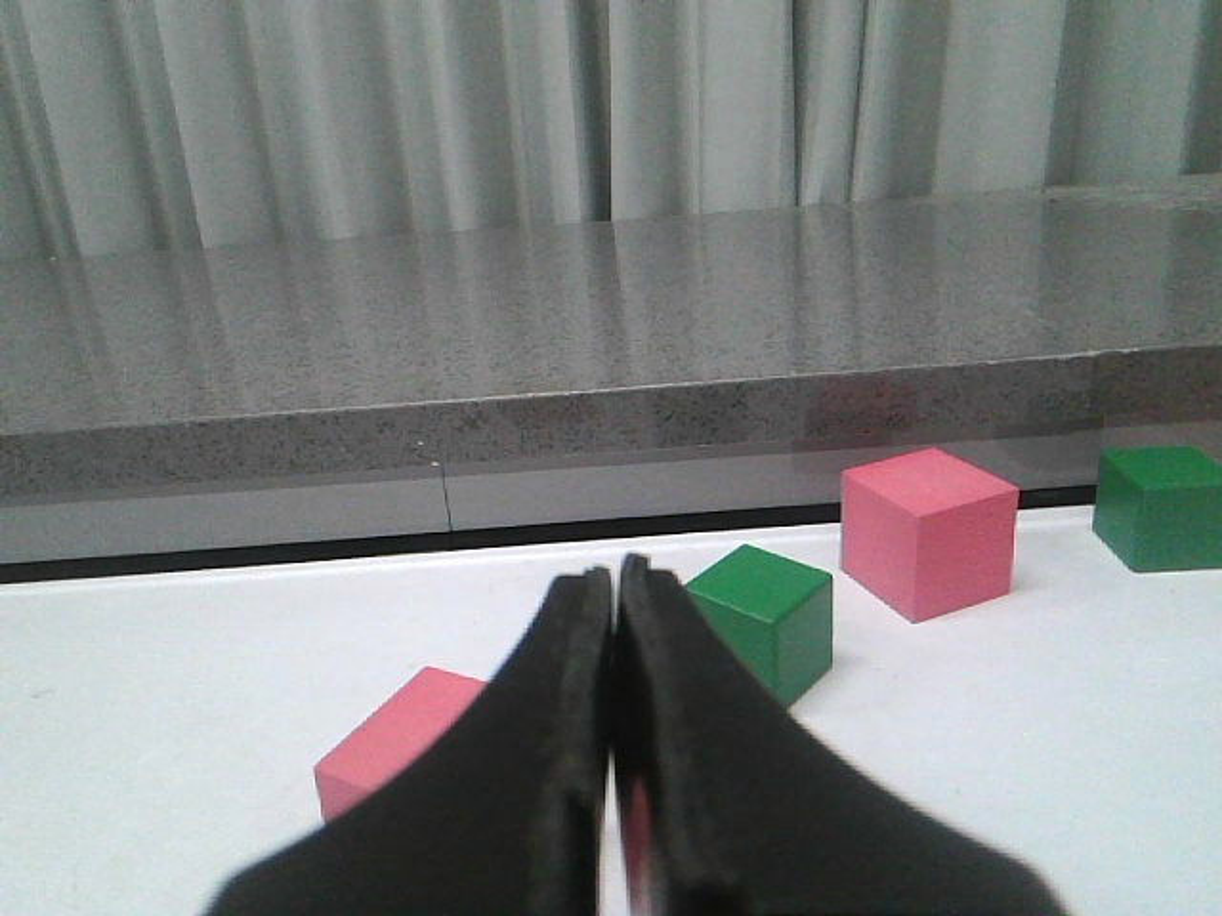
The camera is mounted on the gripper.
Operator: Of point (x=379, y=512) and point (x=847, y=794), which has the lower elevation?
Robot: Point (x=379, y=512)
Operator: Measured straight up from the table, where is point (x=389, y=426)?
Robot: About 8.3 cm
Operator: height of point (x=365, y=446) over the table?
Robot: About 7.2 cm
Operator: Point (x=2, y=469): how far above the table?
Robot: About 7.5 cm
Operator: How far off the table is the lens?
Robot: About 27.0 cm
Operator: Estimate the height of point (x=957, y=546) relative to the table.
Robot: About 3.7 cm
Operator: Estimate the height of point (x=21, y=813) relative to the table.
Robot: About 0.0 cm
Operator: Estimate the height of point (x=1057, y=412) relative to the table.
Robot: About 6.1 cm
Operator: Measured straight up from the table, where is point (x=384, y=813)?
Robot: About 22.0 cm
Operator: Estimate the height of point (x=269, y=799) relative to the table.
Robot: About 0.0 cm
